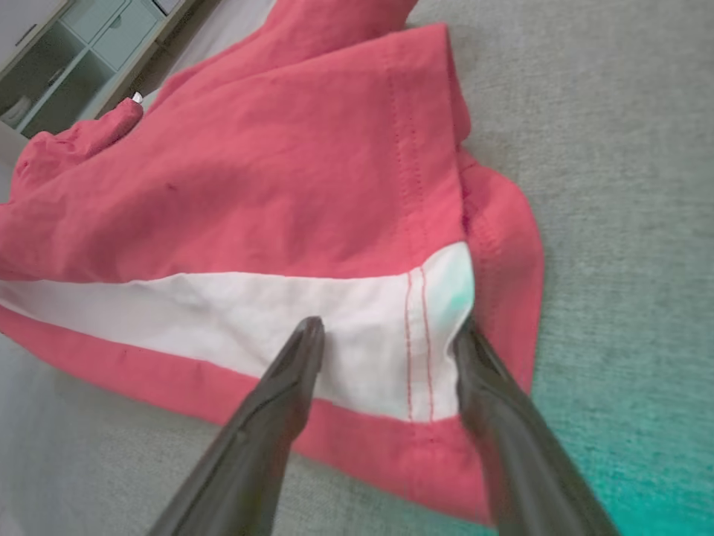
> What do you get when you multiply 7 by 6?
Multiplying 7 by 6 gives 42.
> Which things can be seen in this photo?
Cloth garment, gripper fingers, fabric-like surface, shelving
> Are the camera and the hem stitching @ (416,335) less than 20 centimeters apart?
Yes.
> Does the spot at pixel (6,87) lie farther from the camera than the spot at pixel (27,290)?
Yes.
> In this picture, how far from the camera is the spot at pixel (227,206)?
About 13.9 centimeters.
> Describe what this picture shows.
Two dark gripper fingers reach toward a red piece of clothing with a white stripe, lying on a grey-green fabric surface with some shelving in the background.
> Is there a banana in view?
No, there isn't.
